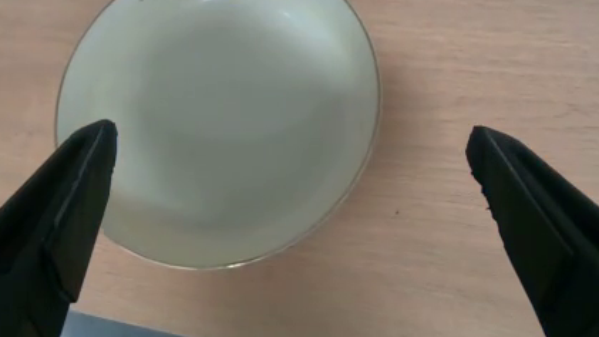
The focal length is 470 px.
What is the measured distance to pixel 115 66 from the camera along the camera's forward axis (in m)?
0.23

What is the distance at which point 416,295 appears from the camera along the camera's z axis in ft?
0.68

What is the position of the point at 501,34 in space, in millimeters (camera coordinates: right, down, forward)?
(93, -62, 221)

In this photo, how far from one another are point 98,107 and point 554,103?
0.696 feet

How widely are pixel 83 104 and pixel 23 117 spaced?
63 millimetres

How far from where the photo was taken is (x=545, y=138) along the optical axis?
21.0cm

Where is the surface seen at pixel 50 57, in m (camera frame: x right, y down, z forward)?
(-0.146, -0.065, 0.258)

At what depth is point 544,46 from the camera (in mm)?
218

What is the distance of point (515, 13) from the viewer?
0.728 ft

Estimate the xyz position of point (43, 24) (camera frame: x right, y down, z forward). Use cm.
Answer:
(-15.3, -8.6, 26.2)

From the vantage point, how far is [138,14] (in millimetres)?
229

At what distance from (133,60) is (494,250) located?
19.1cm

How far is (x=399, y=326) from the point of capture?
0.20m

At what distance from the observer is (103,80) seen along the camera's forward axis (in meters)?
0.23

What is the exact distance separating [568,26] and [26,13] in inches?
11.54

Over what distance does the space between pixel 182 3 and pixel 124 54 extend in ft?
0.13

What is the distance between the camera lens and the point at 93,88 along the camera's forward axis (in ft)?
0.73
